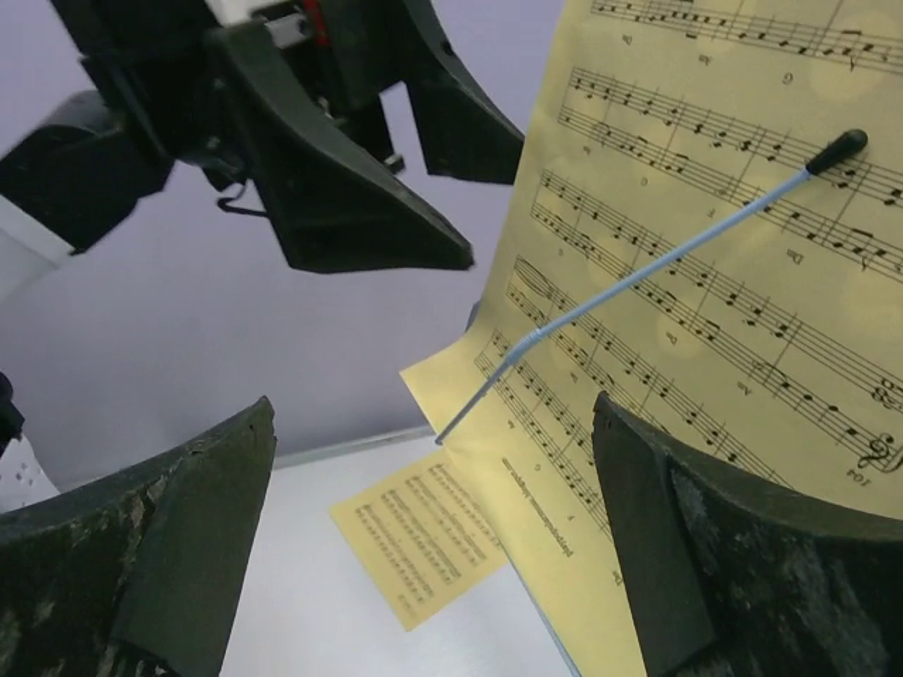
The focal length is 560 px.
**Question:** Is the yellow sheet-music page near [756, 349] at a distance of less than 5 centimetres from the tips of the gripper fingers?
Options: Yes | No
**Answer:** No

